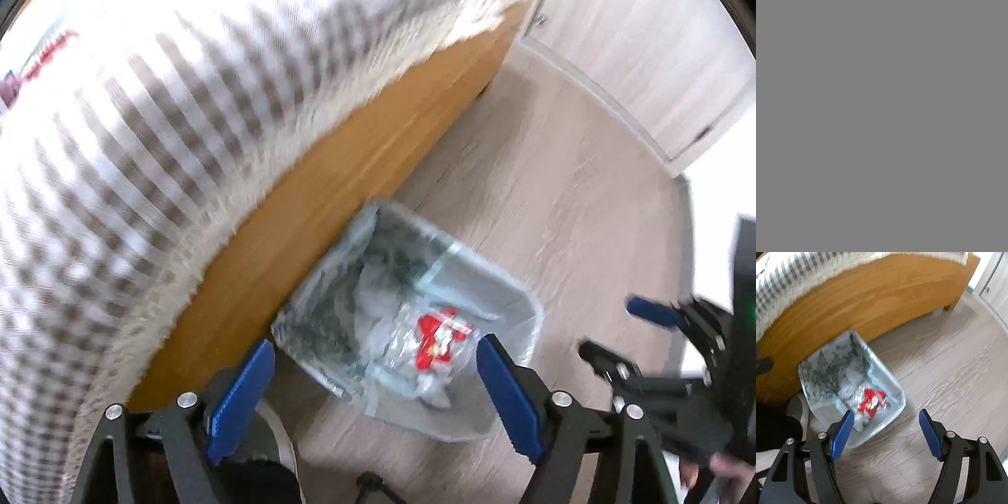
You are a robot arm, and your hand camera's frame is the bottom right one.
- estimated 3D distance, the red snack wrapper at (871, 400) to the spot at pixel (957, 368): 417 mm.
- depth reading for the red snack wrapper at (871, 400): 429 mm.
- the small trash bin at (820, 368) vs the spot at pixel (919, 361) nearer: The small trash bin at (820, 368).
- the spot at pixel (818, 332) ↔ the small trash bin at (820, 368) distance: 148 mm.
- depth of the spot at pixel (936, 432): 80 mm.
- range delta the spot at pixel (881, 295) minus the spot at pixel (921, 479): -81 mm.
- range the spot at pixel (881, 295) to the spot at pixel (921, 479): 708 mm.
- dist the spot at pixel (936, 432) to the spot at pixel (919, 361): 460 mm.
